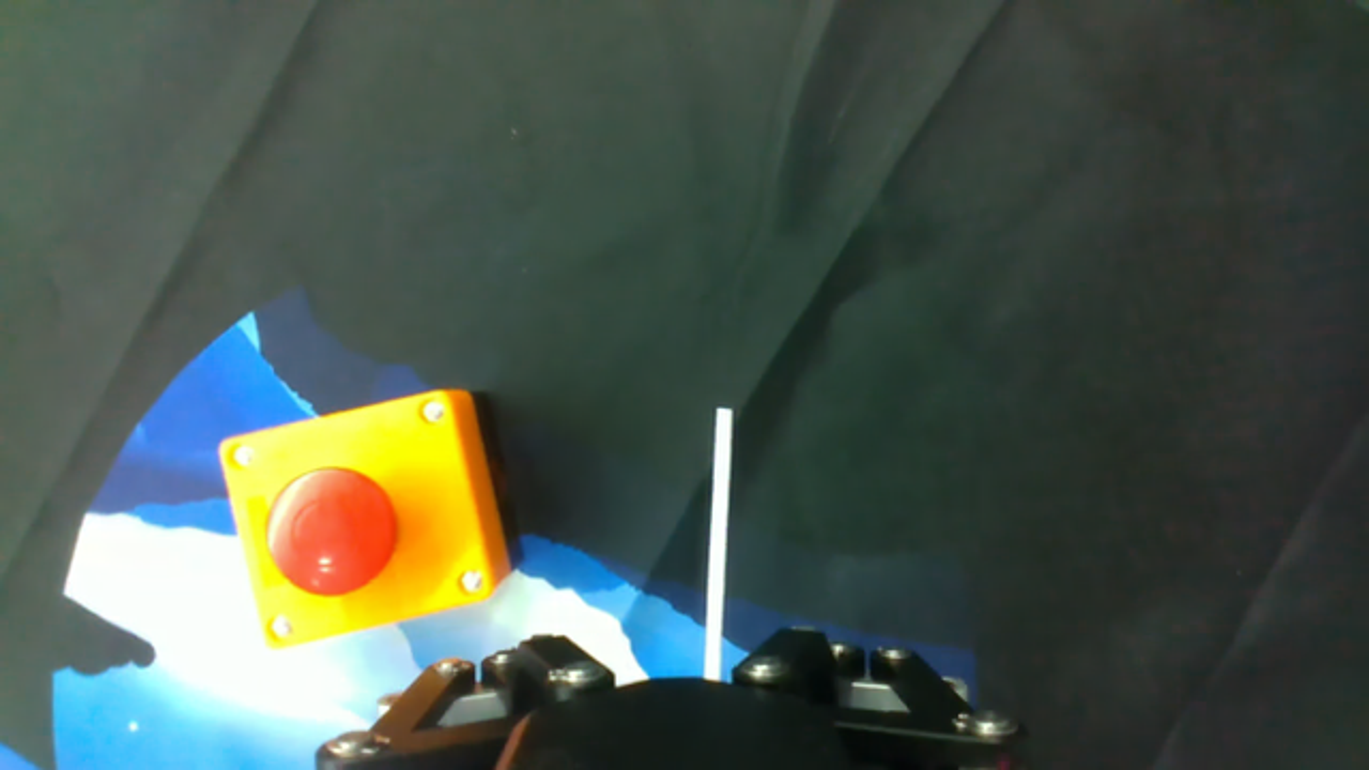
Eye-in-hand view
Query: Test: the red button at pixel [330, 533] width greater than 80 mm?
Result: no
